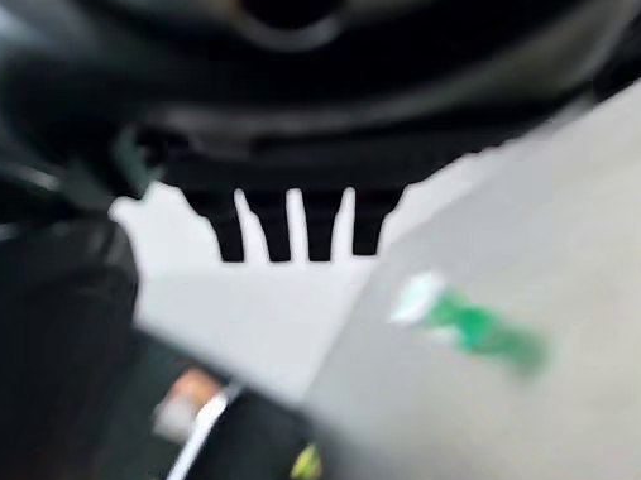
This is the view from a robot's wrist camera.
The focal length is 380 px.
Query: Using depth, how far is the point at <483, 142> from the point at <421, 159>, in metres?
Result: 0.010m.
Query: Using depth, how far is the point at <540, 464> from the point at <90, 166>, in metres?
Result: 0.300m.
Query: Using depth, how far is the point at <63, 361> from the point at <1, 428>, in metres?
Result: 0.014m.
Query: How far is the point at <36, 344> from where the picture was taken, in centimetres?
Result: 6.1cm.
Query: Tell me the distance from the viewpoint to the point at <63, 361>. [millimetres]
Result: 66mm.
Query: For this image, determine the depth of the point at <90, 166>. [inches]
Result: 2.5in.
